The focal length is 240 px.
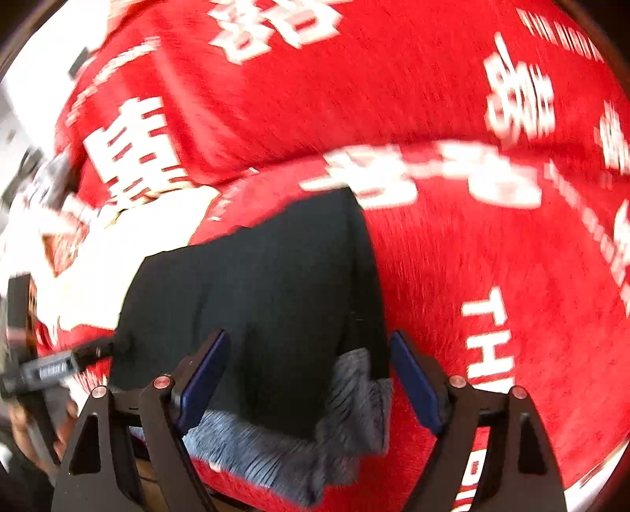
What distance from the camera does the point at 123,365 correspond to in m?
0.168

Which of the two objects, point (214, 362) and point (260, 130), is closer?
point (214, 362)

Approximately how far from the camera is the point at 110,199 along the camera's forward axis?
517 mm

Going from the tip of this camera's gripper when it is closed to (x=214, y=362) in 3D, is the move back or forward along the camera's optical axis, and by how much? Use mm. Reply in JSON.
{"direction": "back", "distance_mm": 34}

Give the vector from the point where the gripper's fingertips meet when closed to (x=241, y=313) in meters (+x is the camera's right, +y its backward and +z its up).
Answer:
(-0.046, -0.025, 0.007)

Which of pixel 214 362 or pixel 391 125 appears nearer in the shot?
pixel 214 362

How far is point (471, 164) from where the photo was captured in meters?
0.280

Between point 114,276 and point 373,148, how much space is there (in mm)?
553

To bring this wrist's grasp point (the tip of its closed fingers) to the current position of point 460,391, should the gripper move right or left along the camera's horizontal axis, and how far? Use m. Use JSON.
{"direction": "right", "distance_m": 0.050}

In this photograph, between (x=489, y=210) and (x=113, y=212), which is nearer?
(x=489, y=210)

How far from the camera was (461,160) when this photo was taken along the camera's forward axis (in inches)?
11.46

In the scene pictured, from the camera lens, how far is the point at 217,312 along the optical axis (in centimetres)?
16.4

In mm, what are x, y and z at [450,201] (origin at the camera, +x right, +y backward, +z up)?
(166, -244, 80)

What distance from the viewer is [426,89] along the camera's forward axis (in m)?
0.267

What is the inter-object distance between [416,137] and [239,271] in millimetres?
371

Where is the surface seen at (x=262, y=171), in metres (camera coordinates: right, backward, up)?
(-0.092, -0.443, 0.191)

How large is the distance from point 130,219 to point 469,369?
2.359 feet

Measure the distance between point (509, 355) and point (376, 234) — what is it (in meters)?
0.174

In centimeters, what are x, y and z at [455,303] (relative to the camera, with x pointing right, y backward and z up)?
(11.9, -17.2, -2.8)

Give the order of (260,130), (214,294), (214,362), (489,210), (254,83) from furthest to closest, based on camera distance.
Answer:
(260,130), (254,83), (489,210), (214,294), (214,362)

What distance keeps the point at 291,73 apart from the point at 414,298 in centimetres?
37.3

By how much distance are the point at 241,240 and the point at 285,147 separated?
29.5 cm

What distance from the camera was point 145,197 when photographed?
53.6cm

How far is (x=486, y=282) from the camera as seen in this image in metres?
0.171

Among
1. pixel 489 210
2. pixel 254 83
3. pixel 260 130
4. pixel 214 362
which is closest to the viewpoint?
pixel 214 362

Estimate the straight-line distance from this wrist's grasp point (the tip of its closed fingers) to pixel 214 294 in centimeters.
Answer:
8.8

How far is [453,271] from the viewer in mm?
189
